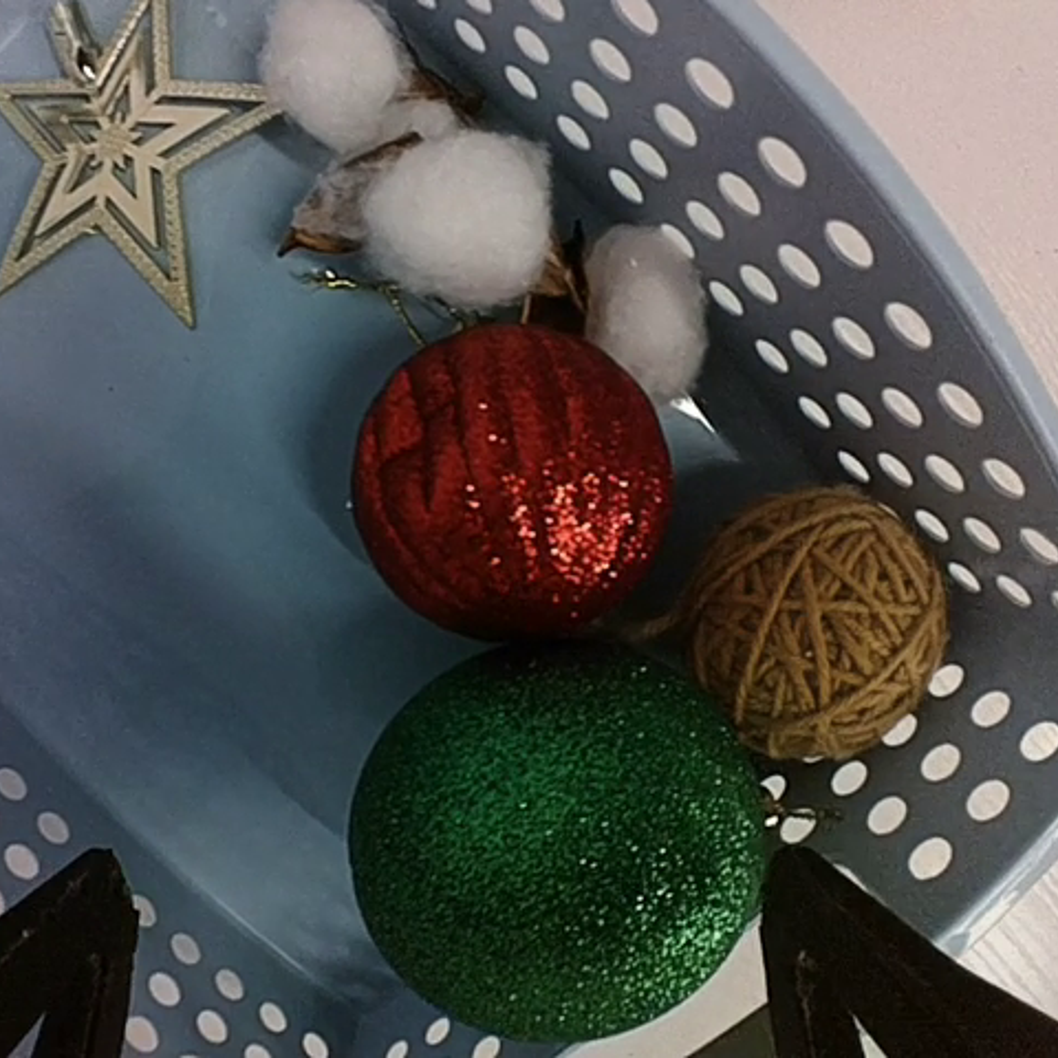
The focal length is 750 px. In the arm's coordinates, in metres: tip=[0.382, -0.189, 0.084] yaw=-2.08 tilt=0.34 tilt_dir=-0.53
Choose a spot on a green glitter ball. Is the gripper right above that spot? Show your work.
Green glitter ball: at (556, 838)
Where the gripper would land: (450, 859)
Error right in the picture ≈ 0.015 m
Error up in the picture ≈ 0.005 m
Picture right, in the arm's axes = (cos(yaw), sin(yaw)) = (cos(-2.08), sin(-2.08)) = (-0.487, -0.873)
Picture up, in the arm's axes = (-sin(yaw), cos(yaw)) = (0.873, -0.487)
Move = error right * picture right + error up * picture up = 0.015 * (-0.487, -0.873) + 0.005 * (0.873, -0.487) = (-0.003, -0.016) m
New position = tip + move = (0.382, -0.189) + (-0.003, -0.016) = (0.379, -0.205) m
Length of the move = sqrt((-0.003)^2 + (-0.016)^2) = 0.016 m
Lined up (within 0.02 m)? 0.016 < 0.02, so yes
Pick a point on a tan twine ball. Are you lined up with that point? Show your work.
Tan twine ball: at (818, 620)
Where the gripper would land: (450, 859)
Error right in the picture ≈ 0.063 m
Error up in the picture ≈ 0.032 m
Picture right, in the arm's axes = (cos(yaw), sin(yaw)) = (cos(-2.08), sin(-2.08)) = (-0.487, -0.873)
Picture up, in the arm's axes = (-sin(yaw), cos(yaw)) = (0.873, -0.487)
Move = error right * picture right + error up * picture up = 0.063 * (-0.487, -0.873) + 0.032 * (0.873, -0.487) = (-0.003, -0.071) m
New position = tip + move = (0.382, -0.189) + (-0.003, -0.071) = (0.379, -0.260) m
Length of the move = sqrt((-0.003)^2 + (-0.071)^2) = 0.071 m
Lined up (within 0.02 m)? 0.071 >= 0.02, so no
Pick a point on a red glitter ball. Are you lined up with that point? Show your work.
Red glitter ball: at (514, 479)
Where the gripper would land: (450, 859)
Error right in the picture ≈ 0.009 m
Error up in the picture ≈ 0.055 m
Picture right, in the arm's axes = (cos(yaw), sin(yaw)) = (cos(-2.08), sin(-2.08)) = (-0.487, -0.873)
Picture up, in the arm's axes = (-sin(yaw), cos(yaw)) = (0.873, -0.487)
Move = error right * picture right + error up * picture up = 0.009 * (-0.487, -0.873) + 0.055 * (0.873, -0.487) = (0.044, -0.035) m
New position = tip + move = (0.382, -0.189) + (0.044, -0.035) = (0.426, -0.224) m
Length of the move = sqrt(0.044^2 + (-0.035)^2) = 0.056 m
Lined up (within 0.02 m)? 0.056 >= 0.02, so no
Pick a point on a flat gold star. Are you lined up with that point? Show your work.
Flat gold star: at (122, 155)
Where the gripper would land: (450, 859)
Error right in the picture ≈ -0.078 m
Error up in the picture ≈ 0.131 m
Picture right, in the arm's axes = (cos(yaw), sin(yaw)) = (cos(-2.08), sin(-2.08)) = (-0.487, -0.873)
Picture up, in the arm's axes = (-sin(yaw), cos(yaw)) = (0.873, -0.487)
Move = error right * picture right + error up * picture up = -0.078 * (-0.487, -0.873) + 0.131 * (0.873, -0.487) = (0.152, 0.004) m
New position = tip + move = (0.382, -0.189) + (0.152, 0.004) = (0.534, -0.185) m
Length of the move = sqrt(0.152^2 + 0.004^2) = 0.152 m
Lined up (within 0.02 m)? 0.152 >= 0.02, so no
